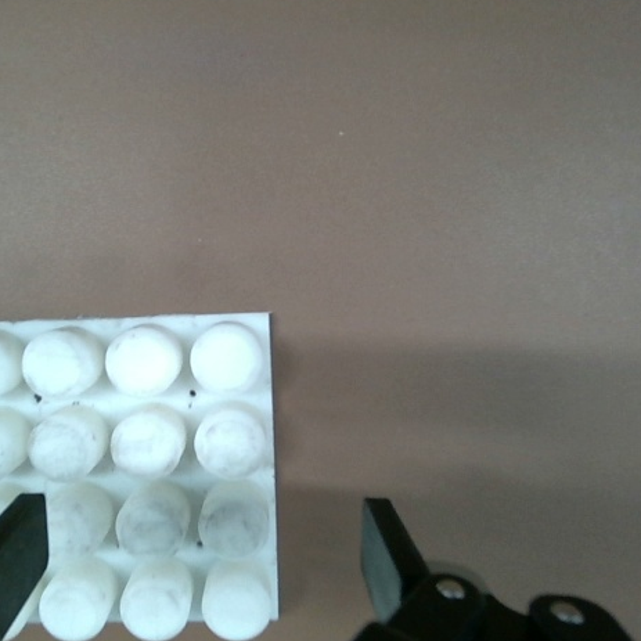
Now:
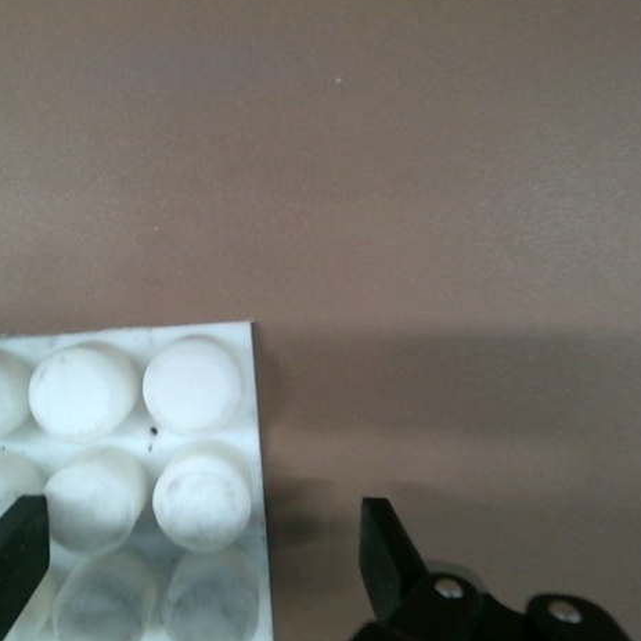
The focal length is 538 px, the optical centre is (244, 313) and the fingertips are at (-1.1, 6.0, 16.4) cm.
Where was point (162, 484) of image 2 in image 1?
[202, 429]
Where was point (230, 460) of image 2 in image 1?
[252, 414]
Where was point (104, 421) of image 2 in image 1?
[161, 382]
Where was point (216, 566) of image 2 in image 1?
[240, 491]
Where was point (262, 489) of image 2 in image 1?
[273, 439]
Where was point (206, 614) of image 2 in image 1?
[231, 525]
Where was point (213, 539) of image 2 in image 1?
[238, 470]
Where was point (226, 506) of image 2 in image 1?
[249, 446]
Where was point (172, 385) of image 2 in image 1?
[211, 357]
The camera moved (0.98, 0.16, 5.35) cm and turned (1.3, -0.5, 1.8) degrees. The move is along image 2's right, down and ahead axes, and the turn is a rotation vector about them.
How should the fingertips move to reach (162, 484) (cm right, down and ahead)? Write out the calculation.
Match in image 1: (202, 429)
Lens distortion: small
Without the rotation = (202, 429) rotated by (-1.3, 0.5, -1.8) degrees = (210, 443)
Disparity in x = 210 − 162 = 48 px
Pixels from centre = 210 − 244 = -34 px
Depth = (focal length × move right − pixels from centre × move ahead) ÷ disparity = (538 × 0.98 − (-34) × 5.35) ÷ 48 = (527.24 − (-181.9)) ÷ 48 = 709.14 ÷ 48 = 14.8 cm
Right of the camera = (x − centre x) × depth ÷ focal length = (162 − 244) × 14.8 ÷ 538 = -2.3 cm
Down from the camera = (y − centre y) × depth ÷ focal length = (484 − 313) × 14.8 ÷ 538 = 4.7 cm
From the fingertips = (right, down, depth) − fingertips = (-2.3, 4.7, 14.8) − (-1.1, 6.0, 16.4) = (-1.2, -1.3, -1.6) cm
Between the fingers? maybe
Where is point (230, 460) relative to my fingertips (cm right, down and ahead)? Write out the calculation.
Match in image 1: (252, 414)
Lens distortion: small
Without the rotation = (252, 414) rotated by (-1.3, 0.5, -1.8) degrees = (260, 426)
Disparity in y = 426 − 460 = -34 px
Pixels from centre = 426 − 313 = 113 px
Depth = (focal length × move down − pixels from centre × move ahead) ÷ disparity = (538 × 0.16 − 113 × 5.35) ÷ (-34) = (86.08 − 604.55) ÷ (-34) = -518.47 ÷ (-34) = 15.2 cm
Right of the camera = (x − centre x) × depth ÷ focal length = (230 − 244) × 15.2 ÷ 538 = -0.4 cm
Down from the camera = (y − centre y) × depth ÷ focal length = (460 − 313) × 15.2 ÷ 538 = 4.2 cm
From the fingertips = (right, down, depth) − fingertips = (-0.4, 4.2, 15.2) − (-1.1, 6.0, 16.4) = (0.7, -1.8, -1.2) cm
Between the fingers? no
